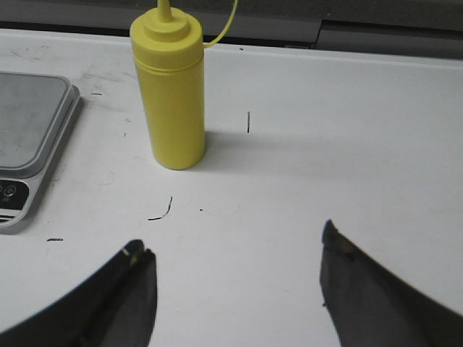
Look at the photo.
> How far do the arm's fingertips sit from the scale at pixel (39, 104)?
0.385 metres.
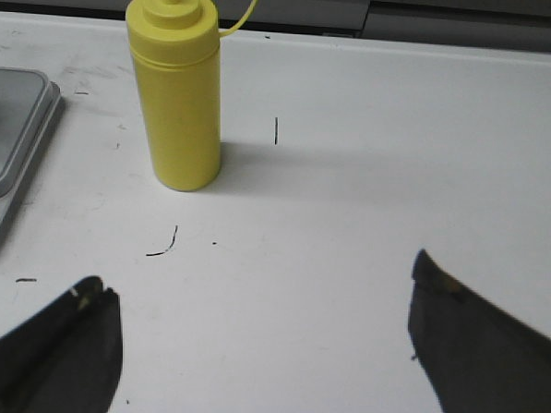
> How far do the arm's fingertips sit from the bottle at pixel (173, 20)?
0.220 metres.
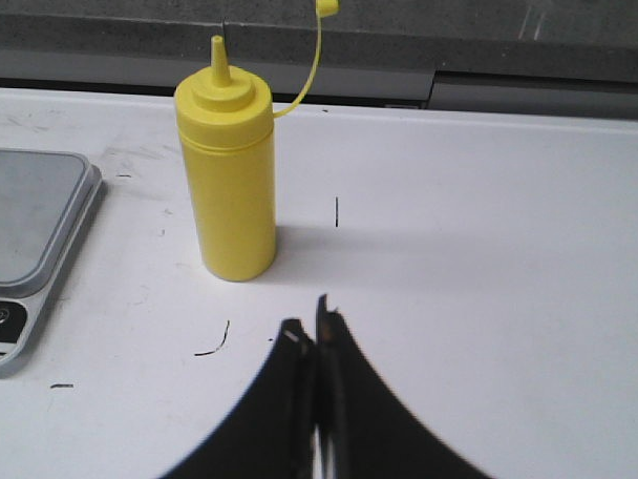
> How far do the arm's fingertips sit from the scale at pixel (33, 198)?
0.386 metres.
